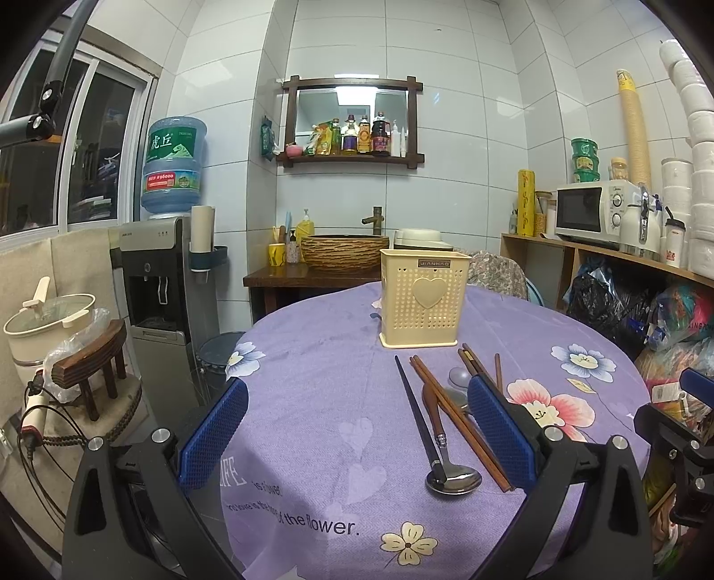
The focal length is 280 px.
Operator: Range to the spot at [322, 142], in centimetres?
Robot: approximately 123 cm
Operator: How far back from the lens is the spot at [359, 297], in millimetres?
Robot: approximately 723 mm
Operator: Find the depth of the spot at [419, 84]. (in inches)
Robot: approximately 46 in
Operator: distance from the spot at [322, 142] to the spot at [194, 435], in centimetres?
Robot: approximately 144 cm
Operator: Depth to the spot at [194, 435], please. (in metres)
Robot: approximately 0.07 m
